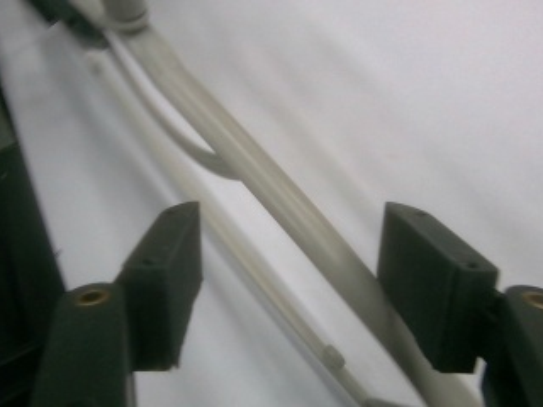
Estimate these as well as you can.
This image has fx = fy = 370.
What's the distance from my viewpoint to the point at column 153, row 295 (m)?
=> 0.069
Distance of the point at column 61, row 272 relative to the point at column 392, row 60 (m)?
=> 0.242
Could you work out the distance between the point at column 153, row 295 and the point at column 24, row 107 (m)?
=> 0.263
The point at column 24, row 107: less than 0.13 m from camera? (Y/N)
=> N
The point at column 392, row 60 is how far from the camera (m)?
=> 0.246
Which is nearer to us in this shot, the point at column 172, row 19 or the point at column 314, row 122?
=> point at column 314, row 122
